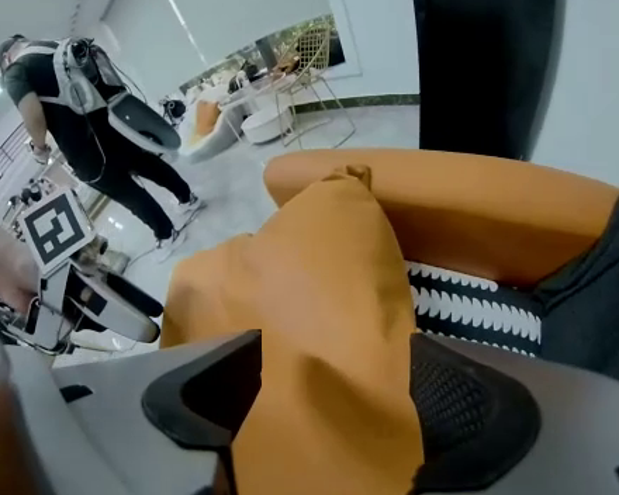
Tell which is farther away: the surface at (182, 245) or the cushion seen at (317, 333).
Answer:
the surface at (182, 245)
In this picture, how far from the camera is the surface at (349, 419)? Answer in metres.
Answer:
0.12m
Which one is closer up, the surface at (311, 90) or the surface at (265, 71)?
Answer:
the surface at (311, 90)
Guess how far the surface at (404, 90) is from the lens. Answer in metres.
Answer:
1.16m
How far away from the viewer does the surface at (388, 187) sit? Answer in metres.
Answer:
0.26m
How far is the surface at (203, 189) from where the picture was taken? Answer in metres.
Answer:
1.54m
